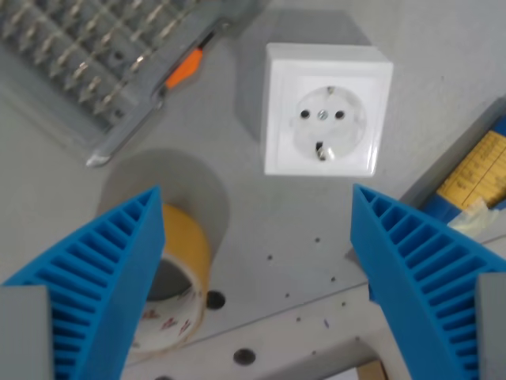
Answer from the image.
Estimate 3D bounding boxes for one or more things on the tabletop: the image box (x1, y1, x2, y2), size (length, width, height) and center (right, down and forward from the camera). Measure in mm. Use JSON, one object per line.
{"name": "white power socket", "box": [262, 44, 393, 177], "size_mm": [62, 62, 51], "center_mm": [36, -47, 269]}

